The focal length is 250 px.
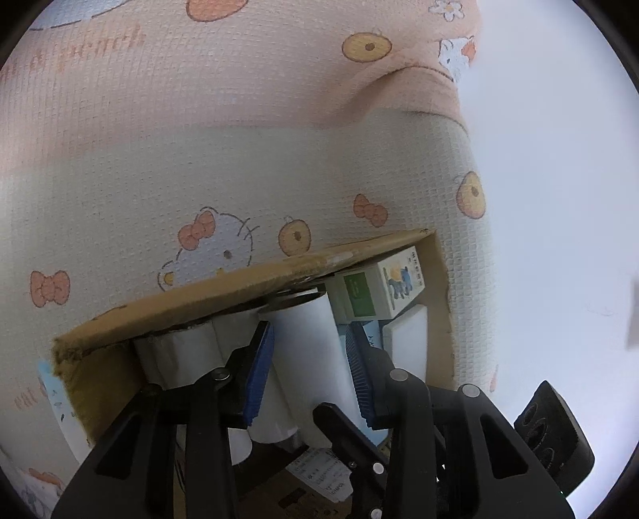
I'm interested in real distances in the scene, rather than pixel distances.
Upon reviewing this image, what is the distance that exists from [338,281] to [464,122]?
0.281 metres

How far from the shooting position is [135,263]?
0.201m

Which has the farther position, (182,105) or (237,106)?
(237,106)

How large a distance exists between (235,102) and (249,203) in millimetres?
143

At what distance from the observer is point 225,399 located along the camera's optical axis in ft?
0.226

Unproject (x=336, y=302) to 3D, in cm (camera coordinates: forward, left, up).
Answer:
(22.0, -1.8, -3.3)

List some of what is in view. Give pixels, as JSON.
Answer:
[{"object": "white paper roll", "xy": [304, 359]}]

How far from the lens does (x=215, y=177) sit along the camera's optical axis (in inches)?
10.64

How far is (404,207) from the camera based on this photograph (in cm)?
29.2

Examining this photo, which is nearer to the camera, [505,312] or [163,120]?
[163,120]

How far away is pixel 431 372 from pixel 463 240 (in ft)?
0.552

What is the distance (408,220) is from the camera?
29.1 cm

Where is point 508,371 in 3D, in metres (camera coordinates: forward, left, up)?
(0.287, -0.321, -0.176)

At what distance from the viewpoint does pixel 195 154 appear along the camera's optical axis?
251mm

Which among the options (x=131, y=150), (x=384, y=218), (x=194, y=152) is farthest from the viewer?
(x=384, y=218)

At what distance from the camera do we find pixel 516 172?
265 millimetres

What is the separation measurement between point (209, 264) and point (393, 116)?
0.977ft

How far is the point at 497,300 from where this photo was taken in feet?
0.839
